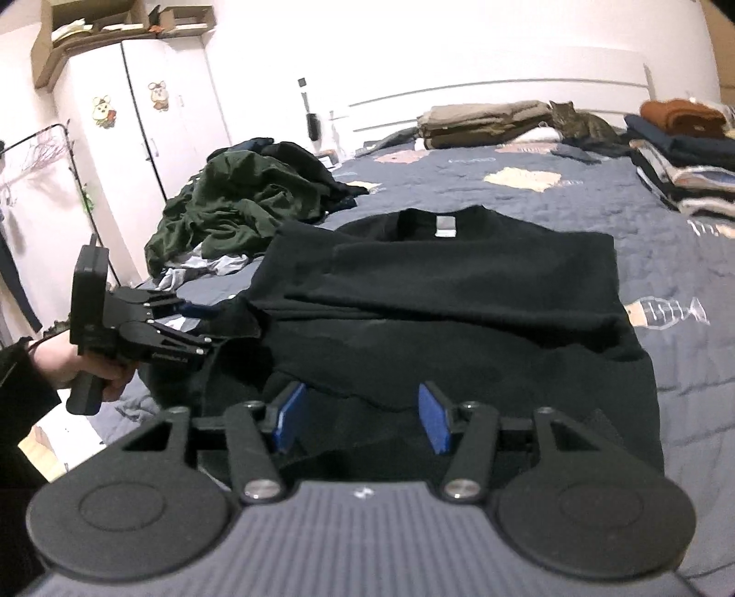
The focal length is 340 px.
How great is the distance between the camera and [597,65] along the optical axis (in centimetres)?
107.9

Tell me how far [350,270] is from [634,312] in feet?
1.266

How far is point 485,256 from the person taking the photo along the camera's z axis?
0.434m

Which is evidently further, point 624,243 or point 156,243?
point 156,243

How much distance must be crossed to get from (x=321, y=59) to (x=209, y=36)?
3.707 ft

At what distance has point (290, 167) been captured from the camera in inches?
29.84

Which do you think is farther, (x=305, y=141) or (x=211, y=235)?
(x=305, y=141)

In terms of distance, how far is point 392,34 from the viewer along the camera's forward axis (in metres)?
1.491

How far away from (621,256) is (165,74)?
2771 millimetres

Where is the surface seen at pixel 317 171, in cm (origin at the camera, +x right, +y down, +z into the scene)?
(-12.0, -35.8, 84.9)

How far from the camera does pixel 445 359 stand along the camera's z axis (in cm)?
30.2

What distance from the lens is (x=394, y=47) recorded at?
5.021 ft

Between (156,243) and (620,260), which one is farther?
(156,243)

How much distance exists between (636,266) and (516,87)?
4.984 feet

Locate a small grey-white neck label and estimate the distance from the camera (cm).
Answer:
(444, 226), 58.9 cm

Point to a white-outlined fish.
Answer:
[666,312]

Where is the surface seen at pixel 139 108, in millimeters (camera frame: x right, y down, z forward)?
(-1484, -1324, 1618)

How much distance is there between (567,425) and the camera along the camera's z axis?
7.5 centimetres

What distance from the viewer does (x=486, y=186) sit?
0.805 metres
